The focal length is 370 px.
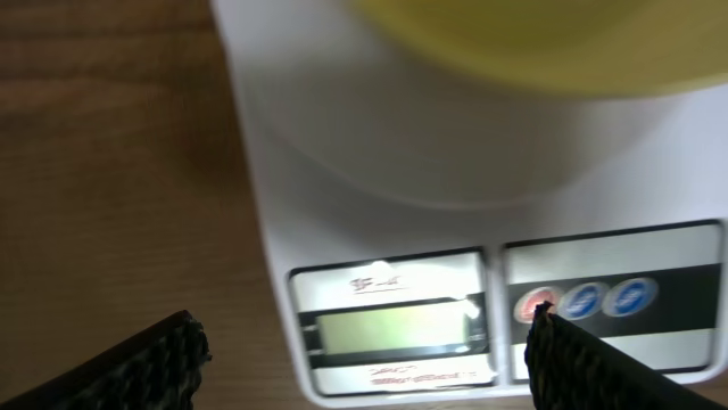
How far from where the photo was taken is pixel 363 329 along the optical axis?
0.431ft

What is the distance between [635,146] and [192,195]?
156mm

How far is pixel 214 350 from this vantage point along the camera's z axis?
0.523 ft

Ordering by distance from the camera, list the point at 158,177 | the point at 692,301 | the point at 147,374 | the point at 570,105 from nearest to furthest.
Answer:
the point at 147,374 < the point at 570,105 < the point at 692,301 < the point at 158,177

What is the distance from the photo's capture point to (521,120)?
98 millimetres

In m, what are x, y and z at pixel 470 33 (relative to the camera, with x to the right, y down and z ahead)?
(0.026, -0.043, 0.091)

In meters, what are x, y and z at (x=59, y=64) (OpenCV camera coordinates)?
(-0.124, -0.057, 0.148)

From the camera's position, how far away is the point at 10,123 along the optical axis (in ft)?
0.504

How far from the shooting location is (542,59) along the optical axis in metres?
0.091

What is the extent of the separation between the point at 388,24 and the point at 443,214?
58mm

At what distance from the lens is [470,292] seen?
0.124 m

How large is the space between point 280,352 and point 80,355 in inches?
3.76

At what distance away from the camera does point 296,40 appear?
10.2cm

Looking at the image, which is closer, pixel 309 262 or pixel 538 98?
pixel 538 98

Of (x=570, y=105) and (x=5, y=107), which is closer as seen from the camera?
(x=570, y=105)

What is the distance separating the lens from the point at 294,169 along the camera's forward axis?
0.398ft

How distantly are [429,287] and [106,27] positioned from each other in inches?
6.23

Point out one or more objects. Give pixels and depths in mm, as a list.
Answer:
- grey LCD [400, 331]: 131 mm
- red button [534, 304]: 124 mm
- bowl [512, 47]: 91 mm
